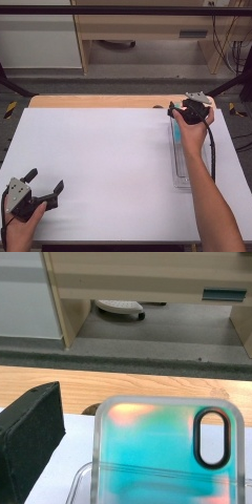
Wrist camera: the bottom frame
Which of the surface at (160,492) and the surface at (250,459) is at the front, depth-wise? The surface at (160,492)
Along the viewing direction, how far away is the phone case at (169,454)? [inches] ~4.8 inches
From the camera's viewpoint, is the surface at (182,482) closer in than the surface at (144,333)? Yes
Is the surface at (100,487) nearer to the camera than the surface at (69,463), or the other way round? The surface at (100,487)
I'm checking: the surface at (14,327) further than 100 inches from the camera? No
